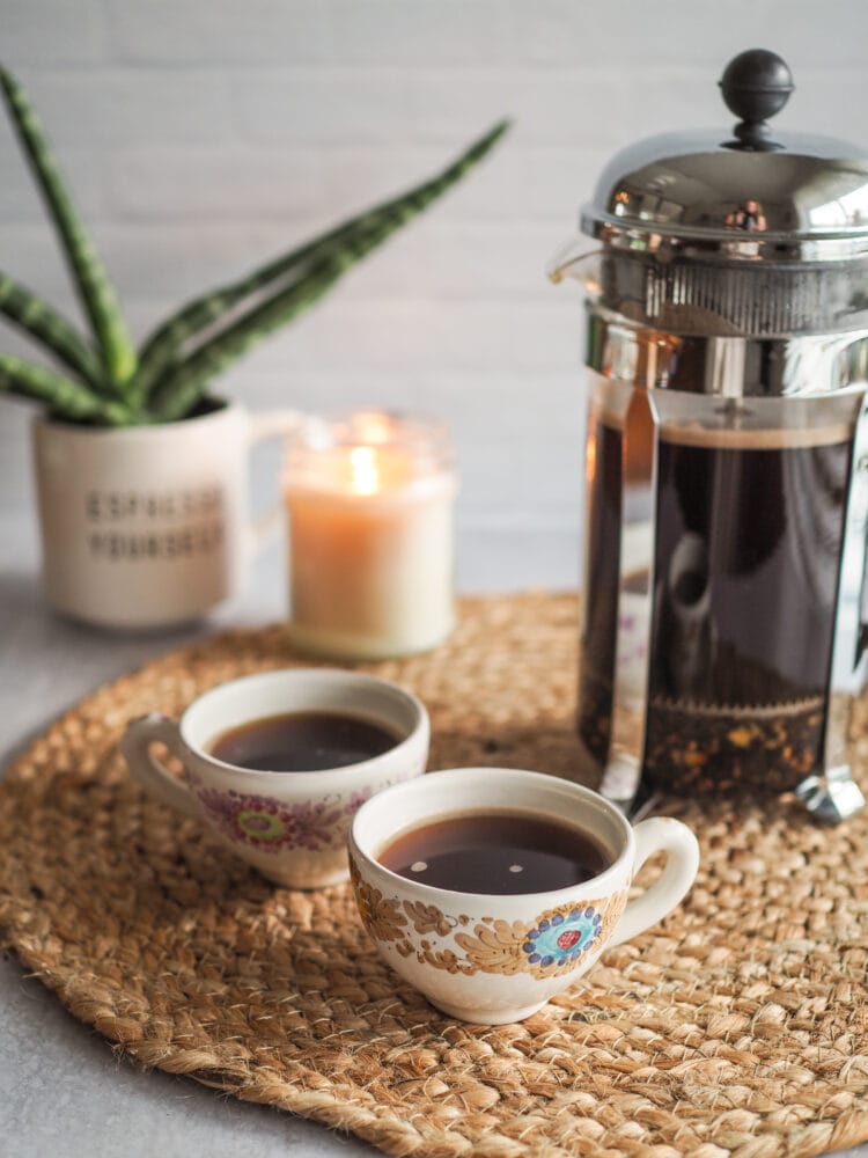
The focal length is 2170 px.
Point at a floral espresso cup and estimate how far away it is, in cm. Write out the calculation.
Pixel: (509, 928)
Opposite edges: (360, 907), (693, 876)
Size in the image = √((693 − 360)² + (907 − 876)²) = 334 px
True size ≈ 9.5 cm
Depth = focal length × true size / size in the image = 2170 × 9.5 / 334 = 61.7 cm
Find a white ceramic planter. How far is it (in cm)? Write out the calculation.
Pixel: (148, 514)
Opposite edges: (44, 577), (296, 419)
Size in the image = √((296 − 44)² + (577 − 419)²) = 297 px
True size ≈ 11.6 cm
Depth = focal length × true size / size in the image = 2170 × 11.6 / 297 = 84.8 cm
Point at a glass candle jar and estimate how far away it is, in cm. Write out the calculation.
Pixel: (369, 535)
Opposite edges: (369, 410), (369, 658)
Size in the image = 658 − 410 = 248 px
True size ≈ 9.5 cm
Depth = focal length × true size / size in the image = 2170 × 9.5 / 248 = 83.1 cm
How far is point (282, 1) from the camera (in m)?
0.879
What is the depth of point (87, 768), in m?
0.756
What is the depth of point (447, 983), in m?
0.615
